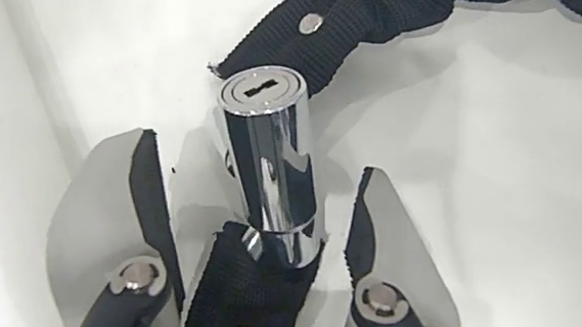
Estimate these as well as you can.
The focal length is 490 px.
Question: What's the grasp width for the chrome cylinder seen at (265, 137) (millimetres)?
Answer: It's about 19 millimetres across.

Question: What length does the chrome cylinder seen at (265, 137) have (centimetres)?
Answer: Around 4.8 centimetres, longest side.

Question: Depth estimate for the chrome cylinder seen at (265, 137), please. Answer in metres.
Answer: Looks like 0.100 metres.

